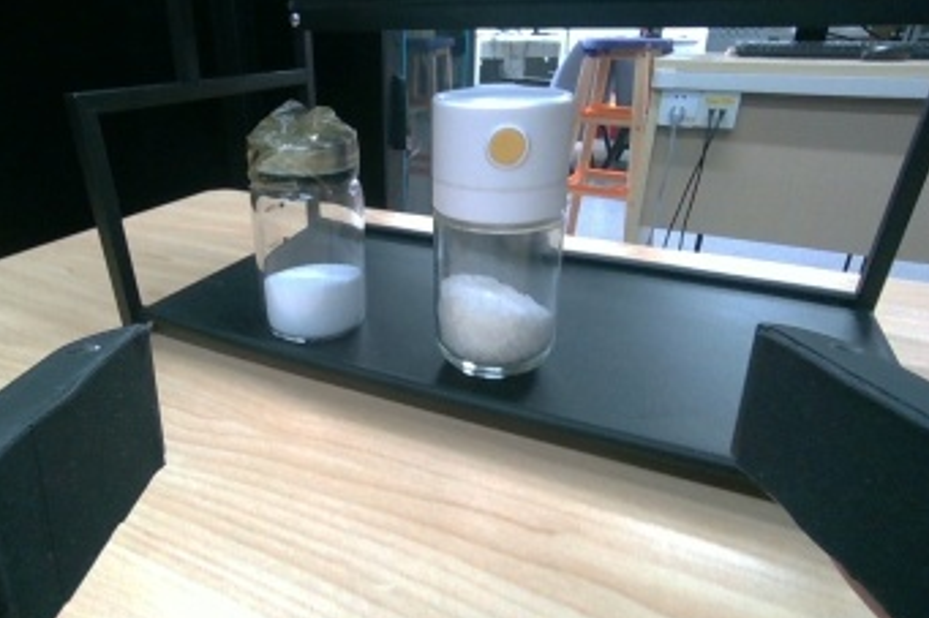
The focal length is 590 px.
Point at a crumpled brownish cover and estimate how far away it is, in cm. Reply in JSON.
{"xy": [303, 145], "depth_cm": 27.9}
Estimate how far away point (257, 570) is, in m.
0.20
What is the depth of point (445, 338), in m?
0.29
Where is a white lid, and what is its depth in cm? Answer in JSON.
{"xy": [502, 181], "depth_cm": 23.5}
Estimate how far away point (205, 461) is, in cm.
25.0
